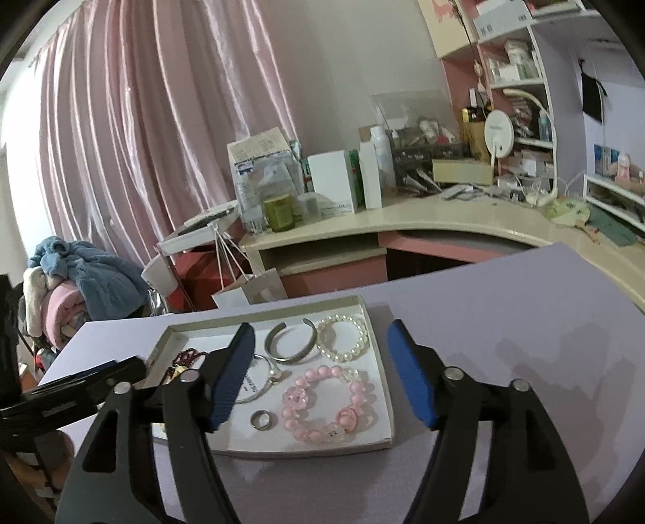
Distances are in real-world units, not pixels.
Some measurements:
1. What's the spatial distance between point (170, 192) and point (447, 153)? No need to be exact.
Estimated: 1.14 m.
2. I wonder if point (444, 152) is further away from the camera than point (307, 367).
Yes.
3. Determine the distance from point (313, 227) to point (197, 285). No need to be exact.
Looks like 0.39 m.
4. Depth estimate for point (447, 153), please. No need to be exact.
Depth: 0.80 m.
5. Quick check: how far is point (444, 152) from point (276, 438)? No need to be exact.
It's about 0.99 m.
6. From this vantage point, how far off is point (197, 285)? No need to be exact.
0.69 m.
